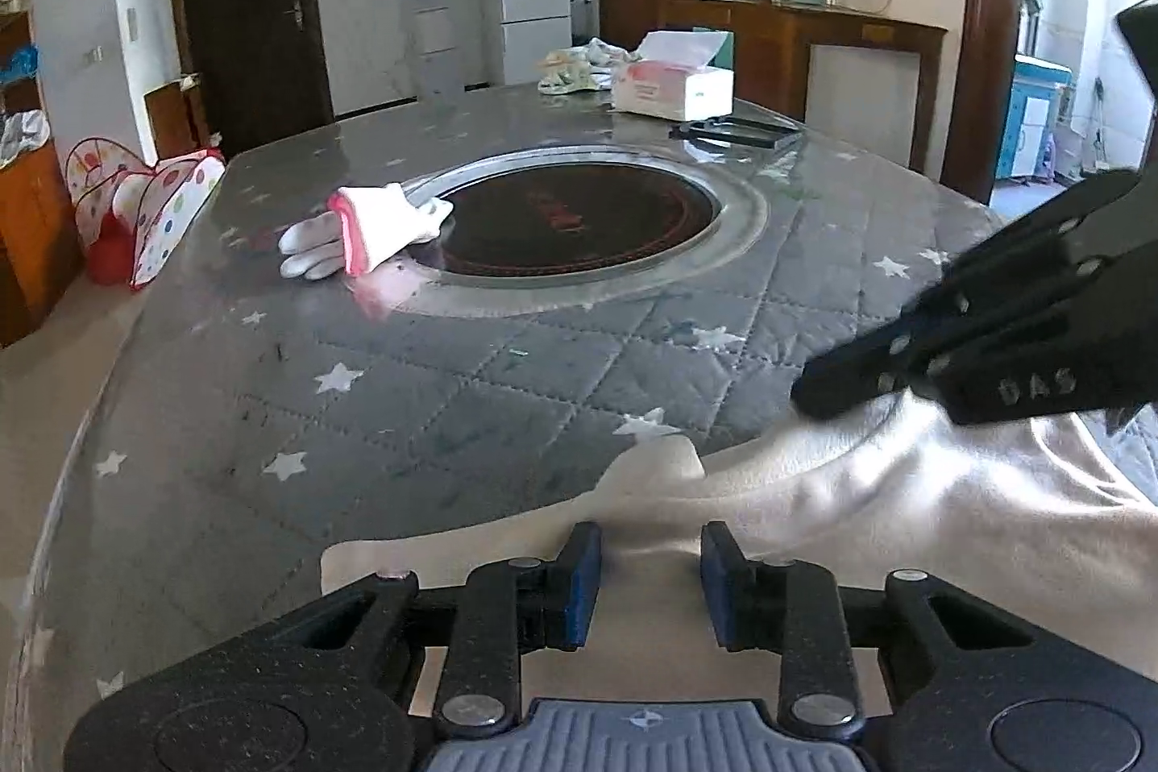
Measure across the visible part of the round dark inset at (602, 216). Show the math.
Real size ≈ 20.0 cm
Opposite edges: (443, 229), (716, 207)
Apparent size = √((716 − 443)² + (229 − 207)²) = 274 px
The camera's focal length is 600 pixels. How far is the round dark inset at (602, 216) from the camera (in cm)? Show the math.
Depth = focal length × real size ÷ apparent size = 600 × 20.0 ÷ 274 = 43.8 cm
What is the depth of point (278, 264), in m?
0.375
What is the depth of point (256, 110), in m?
3.228
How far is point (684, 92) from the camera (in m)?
0.586
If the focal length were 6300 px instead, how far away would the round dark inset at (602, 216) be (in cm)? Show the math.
Depth = focal length × real size ÷ apparent size = 6300 × 20.0 ÷ 274 = 459.9 cm
